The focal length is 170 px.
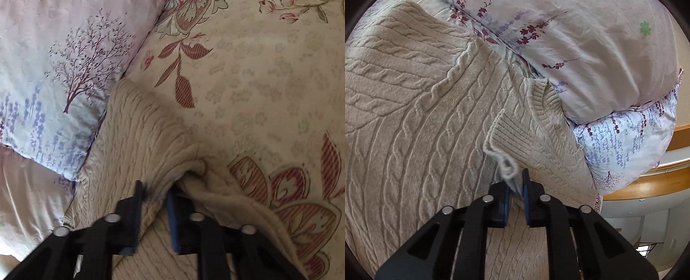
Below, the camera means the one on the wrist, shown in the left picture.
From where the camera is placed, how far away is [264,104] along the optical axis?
0.089 metres

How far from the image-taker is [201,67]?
0.420ft

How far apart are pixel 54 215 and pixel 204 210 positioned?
0.359 m

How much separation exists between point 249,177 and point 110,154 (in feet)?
0.494

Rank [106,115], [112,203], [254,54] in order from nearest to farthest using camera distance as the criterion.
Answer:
1. [254,54]
2. [112,203]
3. [106,115]

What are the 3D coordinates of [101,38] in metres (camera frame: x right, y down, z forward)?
(-0.077, -0.119, 0.156)

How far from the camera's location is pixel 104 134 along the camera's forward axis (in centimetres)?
21.0

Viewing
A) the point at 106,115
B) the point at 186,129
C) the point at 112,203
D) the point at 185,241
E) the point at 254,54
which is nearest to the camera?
the point at 185,241

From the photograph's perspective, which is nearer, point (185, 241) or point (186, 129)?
point (185, 241)

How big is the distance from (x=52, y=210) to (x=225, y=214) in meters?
0.362

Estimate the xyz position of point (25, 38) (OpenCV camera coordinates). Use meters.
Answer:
(-0.183, -0.135, 0.124)

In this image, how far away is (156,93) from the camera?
0.542 ft

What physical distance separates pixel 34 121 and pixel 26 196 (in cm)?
18.9

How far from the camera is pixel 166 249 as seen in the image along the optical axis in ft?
0.381

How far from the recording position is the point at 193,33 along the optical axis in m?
0.140

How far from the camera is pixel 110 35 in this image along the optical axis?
0.159 metres

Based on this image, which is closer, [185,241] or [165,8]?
[185,241]

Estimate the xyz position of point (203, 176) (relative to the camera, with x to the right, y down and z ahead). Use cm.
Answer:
(2.0, 2.3, 10.3)

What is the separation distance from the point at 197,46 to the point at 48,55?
0.572 ft

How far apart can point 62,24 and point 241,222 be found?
25.4cm

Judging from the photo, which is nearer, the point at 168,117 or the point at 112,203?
the point at 168,117

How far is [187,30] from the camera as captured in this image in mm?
146

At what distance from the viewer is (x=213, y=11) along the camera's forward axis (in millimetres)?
125
